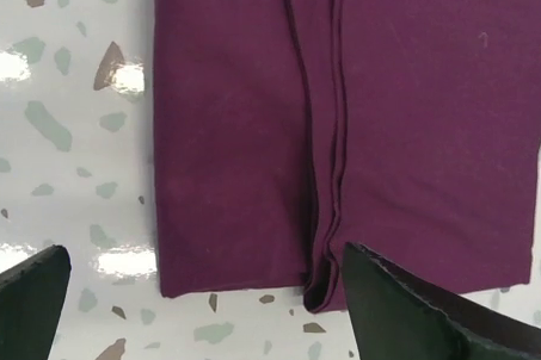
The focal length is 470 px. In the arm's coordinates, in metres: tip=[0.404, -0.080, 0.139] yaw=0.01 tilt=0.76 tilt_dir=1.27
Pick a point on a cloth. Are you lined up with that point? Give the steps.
Cloth: at (357, 42)
Where the gripper would land, going straight down: (155, 193)
Gap right in the picture ≈ 0.112 m
Gap up in the picture ≈ 0.084 m
Picture right, in the arm's axes = (cos(yaw), sin(yaw)) = (cos(0.01), sin(0.01)) = (1.000, 0.010)
Picture up, in the arm's axes = (-sin(yaw), cos(yaw)) = (-0.010, 1.000)
Move = gap right × picture right + gap up × picture up = 0.112 × (1.000, 0.010) + 0.084 × (-0.010, 1.000) = (0.111, 0.085) m
New position = tip + move = (0.404, -0.080) + (0.111, 0.085) = (0.515, 0.005) m
Distance to move = √(0.111² + 0.085²) = 0.140 m
Lined up (within 0.02 m)? 0.140 ≥ 0.02, so no
